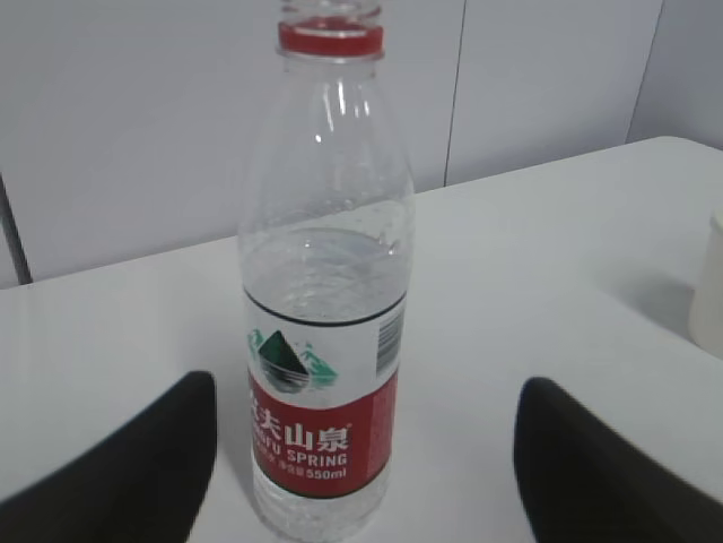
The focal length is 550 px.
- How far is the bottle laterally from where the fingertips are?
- left: 1.4 centimeters
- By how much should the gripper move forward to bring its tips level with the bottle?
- 7.0 centimeters
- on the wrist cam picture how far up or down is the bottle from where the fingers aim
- up: 1.7 centimeters
